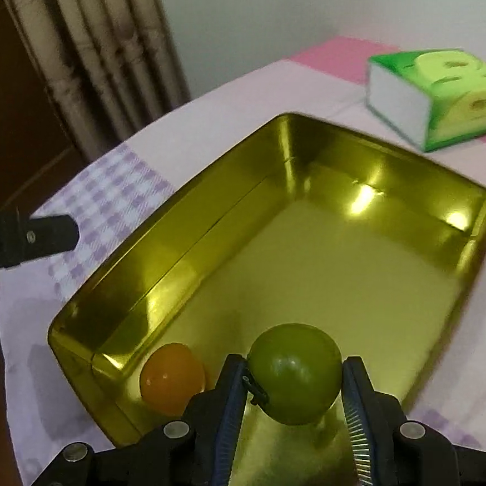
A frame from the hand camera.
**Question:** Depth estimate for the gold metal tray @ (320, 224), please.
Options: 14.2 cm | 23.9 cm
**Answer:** 23.9 cm

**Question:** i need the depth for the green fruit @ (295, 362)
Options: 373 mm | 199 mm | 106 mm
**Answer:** 106 mm

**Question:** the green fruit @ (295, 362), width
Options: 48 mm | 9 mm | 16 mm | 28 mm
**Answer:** 28 mm

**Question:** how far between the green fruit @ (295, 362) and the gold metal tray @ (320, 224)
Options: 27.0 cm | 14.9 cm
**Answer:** 14.9 cm

